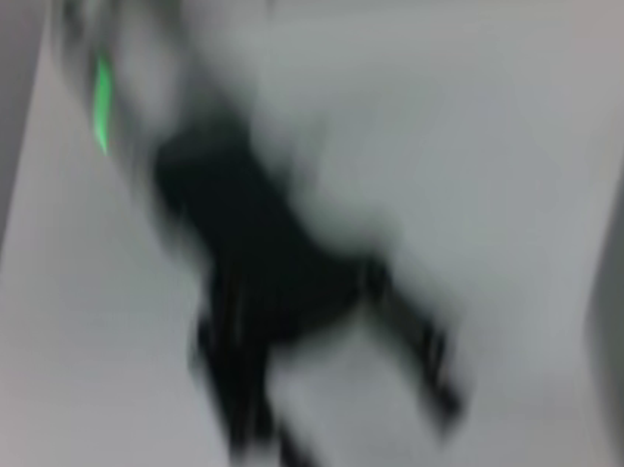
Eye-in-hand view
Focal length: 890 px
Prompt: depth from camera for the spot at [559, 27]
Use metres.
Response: 0.676 metres

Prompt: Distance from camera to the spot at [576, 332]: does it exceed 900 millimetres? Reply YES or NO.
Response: NO

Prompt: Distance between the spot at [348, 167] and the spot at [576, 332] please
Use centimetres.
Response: 18.4 centimetres

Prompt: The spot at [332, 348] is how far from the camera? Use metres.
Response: 0.509 metres

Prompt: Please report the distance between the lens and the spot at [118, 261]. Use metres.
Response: 0.561 metres

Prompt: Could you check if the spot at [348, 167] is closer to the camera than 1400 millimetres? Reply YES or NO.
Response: YES

